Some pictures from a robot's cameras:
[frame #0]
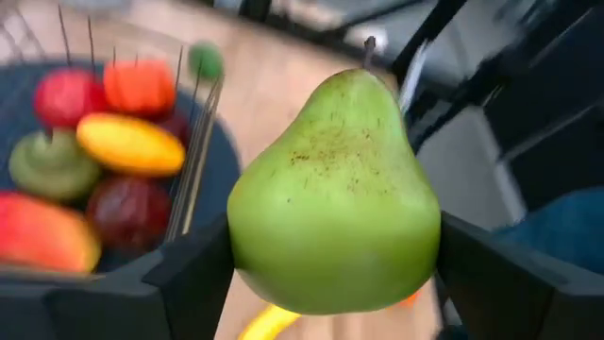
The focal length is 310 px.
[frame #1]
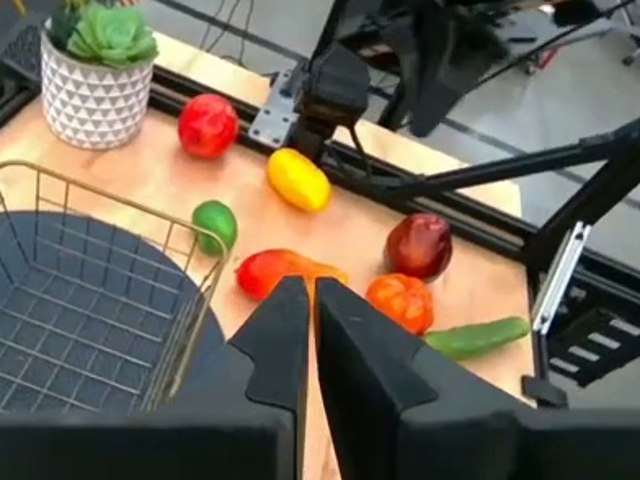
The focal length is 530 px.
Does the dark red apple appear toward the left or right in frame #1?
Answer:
right
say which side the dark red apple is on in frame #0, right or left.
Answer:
left
